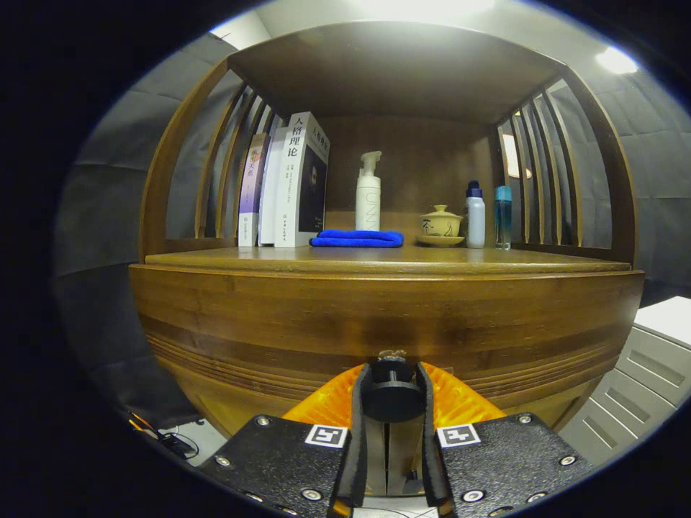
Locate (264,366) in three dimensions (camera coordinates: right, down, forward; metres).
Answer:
(-0.070, 0.096, 0.165)

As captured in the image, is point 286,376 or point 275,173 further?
point 275,173

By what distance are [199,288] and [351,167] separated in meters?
0.434

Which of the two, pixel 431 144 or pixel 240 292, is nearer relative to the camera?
pixel 240 292

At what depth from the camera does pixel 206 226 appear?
31.7 centimetres

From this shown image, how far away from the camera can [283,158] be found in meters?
0.342

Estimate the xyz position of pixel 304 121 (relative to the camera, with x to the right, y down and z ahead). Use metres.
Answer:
(-0.082, -0.265, 0.331)

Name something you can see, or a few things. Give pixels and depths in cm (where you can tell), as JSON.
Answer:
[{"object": "dark cap", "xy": [475, 191], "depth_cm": 35.9}, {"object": "folded blue cloth", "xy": [358, 238], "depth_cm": 35.9}, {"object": "wooden countertop", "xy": [502, 260]}, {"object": "blue bottle", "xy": [503, 216], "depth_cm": 37.1}, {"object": "lidded yellow cup", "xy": [441, 224], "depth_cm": 36.5}, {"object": "white pump bottle", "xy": [368, 193], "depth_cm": 39.2}]

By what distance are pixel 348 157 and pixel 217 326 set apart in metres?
0.473

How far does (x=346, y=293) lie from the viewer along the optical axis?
160 mm

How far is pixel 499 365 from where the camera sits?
13.5 centimetres

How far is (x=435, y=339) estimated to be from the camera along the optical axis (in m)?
0.144

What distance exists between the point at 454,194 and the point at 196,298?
51.2 centimetres

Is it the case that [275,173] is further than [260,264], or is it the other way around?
[275,173]

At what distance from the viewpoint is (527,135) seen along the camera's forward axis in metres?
0.291

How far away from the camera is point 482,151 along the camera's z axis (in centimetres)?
43.6

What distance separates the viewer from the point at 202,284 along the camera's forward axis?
17.6 centimetres

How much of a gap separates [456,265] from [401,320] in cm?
6.0
